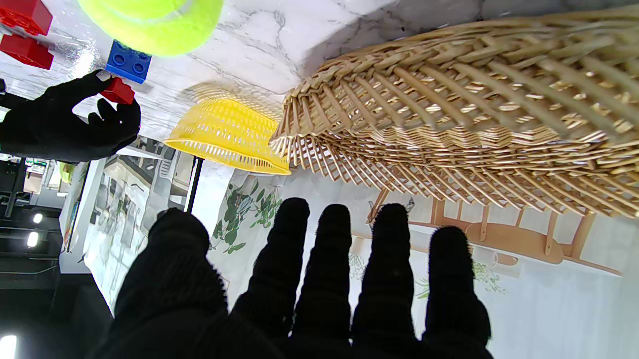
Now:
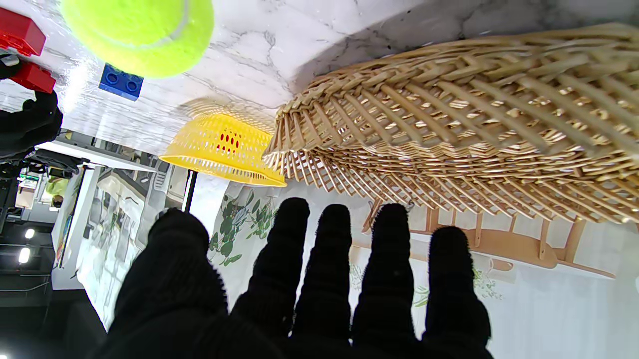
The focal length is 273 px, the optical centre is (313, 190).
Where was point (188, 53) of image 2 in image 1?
[197, 30]
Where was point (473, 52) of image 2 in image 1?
[491, 33]
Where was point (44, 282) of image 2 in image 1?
[52, 266]
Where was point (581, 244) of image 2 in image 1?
[589, 240]
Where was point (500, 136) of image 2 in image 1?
[519, 120]
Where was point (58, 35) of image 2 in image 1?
[66, 14]
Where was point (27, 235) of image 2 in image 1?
[35, 219]
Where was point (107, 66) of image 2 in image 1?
[114, 43]
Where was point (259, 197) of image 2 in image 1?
[264, 186]
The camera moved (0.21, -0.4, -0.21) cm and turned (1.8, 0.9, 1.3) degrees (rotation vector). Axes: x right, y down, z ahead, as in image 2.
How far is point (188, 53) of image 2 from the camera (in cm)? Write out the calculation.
Match in image 1: (197, 30)
Lens distortion: small
With the camera's turn undone = (197, 30) rotated by (-1.8, -0.9, -1.3) degrees = (191, 43)
Shift in y = 43 − 53 = -10 px
Pixels from centre = 43 − 190 = -147 px
Depth = (focal length × move down − pixels from centre × move ahead) / shift = (273 × (-0.4) − (-147) × (-0.21)) / (-10) = (-109.2 − 30.87) / (-10) = -140.07 / (-10) = 14.0 cm
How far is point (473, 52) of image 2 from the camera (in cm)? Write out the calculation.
Match in image 1: (491, 33)
Lens distortion: small
With the camera's turn undone = (491, 33) rotated by (-1.8, -0.9, -1.3) degrees = (479, 42)
Shift in y = 42 − 52 = -10 px
Pixels from centre = 42 − 190 = -148 px
Depth = (focal length × move down − pixels from centre × move ahead) / shift = (273 × (-0.4) − (-148) × (-0.21)) / (-10) = (-109.2 − 31.08) / (-10) = -140.28 / (-10) = 14.0 cm
